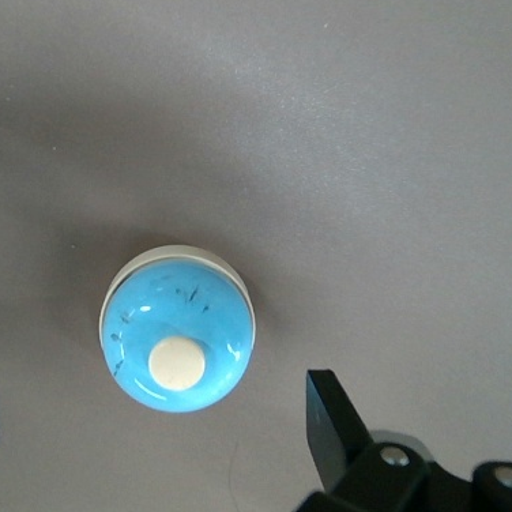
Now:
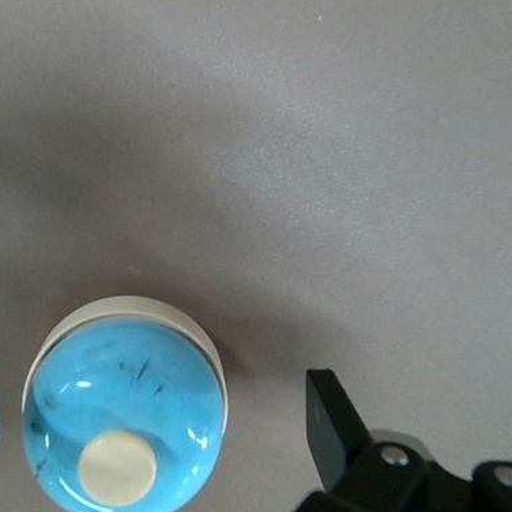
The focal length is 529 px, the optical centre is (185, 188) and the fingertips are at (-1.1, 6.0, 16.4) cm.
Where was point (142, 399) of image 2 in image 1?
[193, 315]
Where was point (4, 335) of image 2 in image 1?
[82, 276]
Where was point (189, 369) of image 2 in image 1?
[227, 297]
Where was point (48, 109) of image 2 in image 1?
[113, 101]
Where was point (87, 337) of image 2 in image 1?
[149, 272]
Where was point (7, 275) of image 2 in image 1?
[84, 230]
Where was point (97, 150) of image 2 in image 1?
[152, 132]
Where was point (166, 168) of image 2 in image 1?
[206, 144]
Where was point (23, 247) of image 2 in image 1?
[96, 208]
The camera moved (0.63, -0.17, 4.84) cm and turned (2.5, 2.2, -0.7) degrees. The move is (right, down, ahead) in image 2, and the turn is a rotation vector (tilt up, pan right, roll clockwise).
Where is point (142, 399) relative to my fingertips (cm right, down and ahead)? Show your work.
Same point in image 1: (193, 315)
Lens distortion: small
With the camera's turn undone = (193, 315) rotated by (-2.5, -2.2, 0.7) degrees = (171, 340)
Disparity in y = 340 - 399 = -59 px
Pixels from centre = 340 - 188 = 152 px
Depth = (focal length * move down - pixels from centre * move ahead) / disparity = (529 * (-0.17) - 152 * 4.84) / (-59) = (-89.93 - 735.68) / (-59) = -825.61 / (-59) = 14.0 cm
Right of the camera = (x - centre x) * depth / focal length = (142 - 185) * 14.0 / 529 = -1.1 cm
Down from the camera = (y - centre y) * depth / focal length = (399 - 188) * 14.0 / 529 = 5.6 cm
Offset = (right, down, depth) - fingertips = (-1.1, 5.6, 14.0) - (-1.1, 6.0, 16.4) = (0.0, -0.4, -2.4) cm
Between the fingers? yes
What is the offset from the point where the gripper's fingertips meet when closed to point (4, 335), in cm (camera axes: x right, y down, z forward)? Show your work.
Same point in image 1: (82, 276)
Lens distortion: small
With the camera's turn undone = (82, 276) rotated by (-2.5, -2.2, 0.7) degrees = (59, 299)
Disparity in x = 59 - 4 = 55 px
Pixels from centre = 59 - 185 = -126 px
Depth = (focal length * move right - pixels from centre * move ahead) / disparity = (529 * 0.63 - (-126) * 4.84) / 55 = (333.27 - (-609.84)) / 55 = 943.11 / 55 = 17.1 cm
Right of the camera = (x - centre x) * depth / focal length = (4 - 185) * 17.1 / 529 = -5.9 cm
Down from the camera = (y - centre y) * depth / focal length = (335 - 188) * 17.1 / 529 = 4.8 cm
Offset = (right, down, depth) - fingertips = (-5.9, 4.8, 17.1) - (-1.1, 6.0, 16.4) = (-4.8, -1.2, 0.7) cm
Between the fingers? maybe
